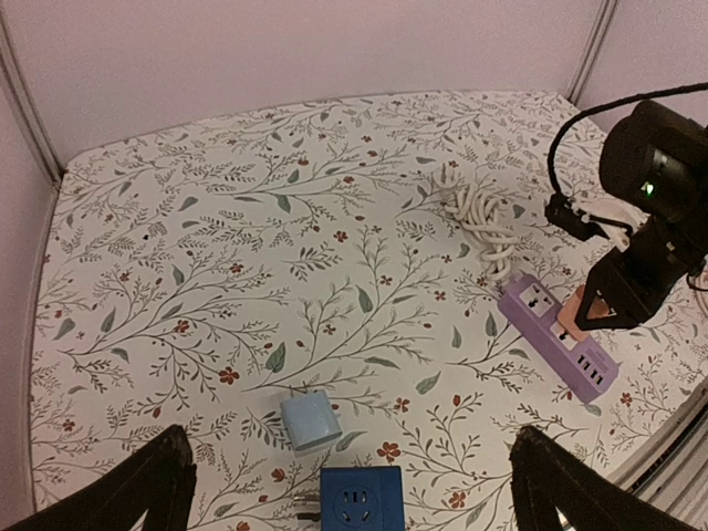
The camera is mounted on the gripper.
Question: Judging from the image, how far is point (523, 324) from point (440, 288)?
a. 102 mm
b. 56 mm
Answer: a. 102 mm

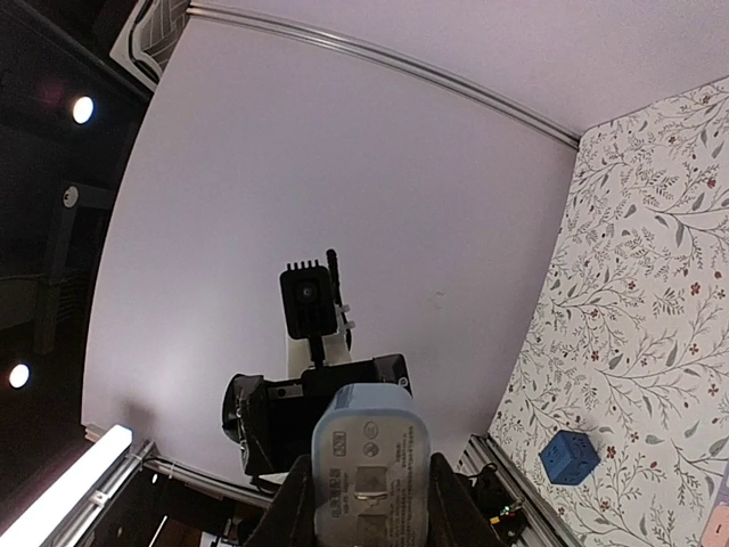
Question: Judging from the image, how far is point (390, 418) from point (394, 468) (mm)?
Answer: 12 mm

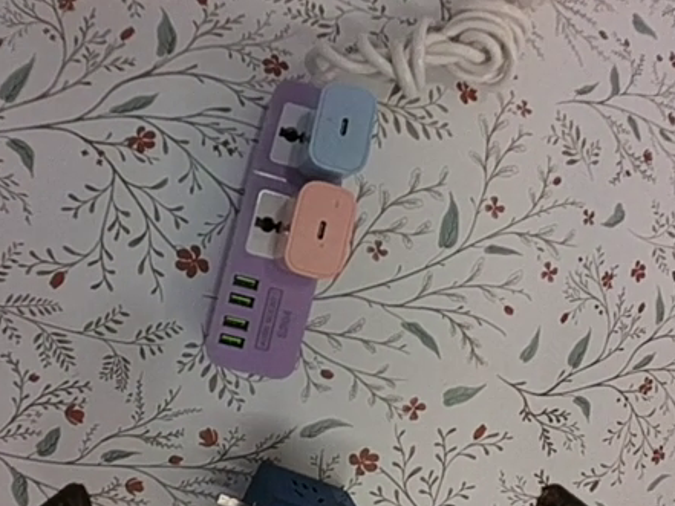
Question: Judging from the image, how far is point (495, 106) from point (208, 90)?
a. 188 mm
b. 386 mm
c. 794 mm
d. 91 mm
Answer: a. 188 mm

